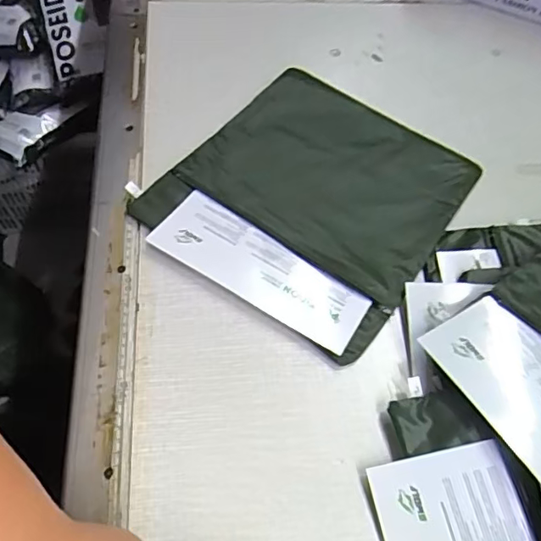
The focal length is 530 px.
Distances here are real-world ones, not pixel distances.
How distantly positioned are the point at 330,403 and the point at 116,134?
1.240 ft

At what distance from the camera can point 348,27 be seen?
722 mm

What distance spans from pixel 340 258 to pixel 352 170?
120 mm

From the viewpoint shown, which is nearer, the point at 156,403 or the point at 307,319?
the point at 156,403

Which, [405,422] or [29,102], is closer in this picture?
[405,422]

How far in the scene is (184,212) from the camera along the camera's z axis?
529mm

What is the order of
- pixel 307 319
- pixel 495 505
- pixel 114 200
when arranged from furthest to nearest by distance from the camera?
pixel 114 200
pixel 307 319
pixel 495 505

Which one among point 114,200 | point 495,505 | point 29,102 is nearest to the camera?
point 495,505

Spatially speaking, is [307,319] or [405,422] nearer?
[405,422]

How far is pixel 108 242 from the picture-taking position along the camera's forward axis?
1.670 ft

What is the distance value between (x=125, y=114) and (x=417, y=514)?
49.7cm

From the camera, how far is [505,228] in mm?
541

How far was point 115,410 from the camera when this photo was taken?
16.73 inches

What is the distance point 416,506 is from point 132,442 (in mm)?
221

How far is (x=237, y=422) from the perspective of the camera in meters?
0.426

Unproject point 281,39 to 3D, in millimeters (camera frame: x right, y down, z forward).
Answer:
(14, -302, 693)

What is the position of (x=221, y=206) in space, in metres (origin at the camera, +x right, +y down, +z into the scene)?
(-0.050, -0.065, 0.539)

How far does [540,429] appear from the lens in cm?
39.6

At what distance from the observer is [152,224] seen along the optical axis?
52.0 cm

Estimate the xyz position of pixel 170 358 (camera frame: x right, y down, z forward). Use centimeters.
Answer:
(-8.6, 7.5, 45.2)

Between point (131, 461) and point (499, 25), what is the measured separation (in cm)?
76.2

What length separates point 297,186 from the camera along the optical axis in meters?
0.562

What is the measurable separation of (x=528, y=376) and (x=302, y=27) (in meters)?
0.527
